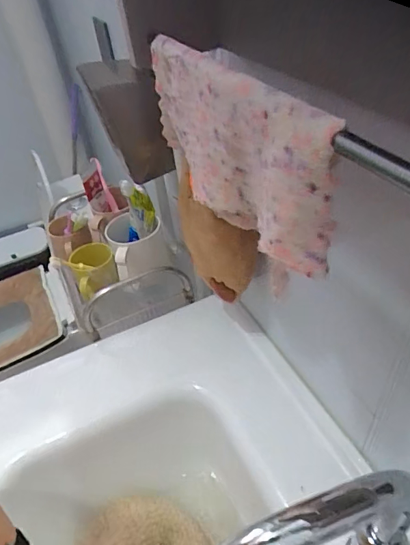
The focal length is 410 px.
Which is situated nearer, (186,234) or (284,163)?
(284,163)

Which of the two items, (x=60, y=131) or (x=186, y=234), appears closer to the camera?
(x=186, y=234)

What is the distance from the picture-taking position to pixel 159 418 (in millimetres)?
534

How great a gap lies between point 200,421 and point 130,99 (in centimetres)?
46.2

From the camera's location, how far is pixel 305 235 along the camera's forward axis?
22.0 cm

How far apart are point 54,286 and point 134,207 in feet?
2.293

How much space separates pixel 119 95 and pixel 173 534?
588 mm

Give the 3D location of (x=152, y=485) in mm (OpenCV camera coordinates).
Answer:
(-69, 283, 530)

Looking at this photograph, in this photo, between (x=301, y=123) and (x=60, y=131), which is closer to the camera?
(x=301, y=123)

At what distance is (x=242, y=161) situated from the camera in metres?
0.271

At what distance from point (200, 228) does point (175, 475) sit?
32.7 cm

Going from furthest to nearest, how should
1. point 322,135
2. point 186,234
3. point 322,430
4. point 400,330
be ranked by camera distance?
point 186,234
point 322,430
point 400,330
point 322,135

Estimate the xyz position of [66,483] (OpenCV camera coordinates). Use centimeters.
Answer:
(-17.8, 27.3, 51.8)

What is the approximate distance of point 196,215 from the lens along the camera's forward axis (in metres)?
0.511

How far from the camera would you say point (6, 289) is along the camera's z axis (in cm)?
128.0

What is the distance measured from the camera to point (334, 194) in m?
0.196

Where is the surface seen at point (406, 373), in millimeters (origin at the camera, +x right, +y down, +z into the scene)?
(166, 83, 330)

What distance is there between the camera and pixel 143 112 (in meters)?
0.602

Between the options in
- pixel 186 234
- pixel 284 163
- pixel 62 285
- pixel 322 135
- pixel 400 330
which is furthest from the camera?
pixel 62 285

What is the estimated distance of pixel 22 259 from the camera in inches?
59.43

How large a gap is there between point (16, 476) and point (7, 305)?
2.741ft

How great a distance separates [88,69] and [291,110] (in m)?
0.541

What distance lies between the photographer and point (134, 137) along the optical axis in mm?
690
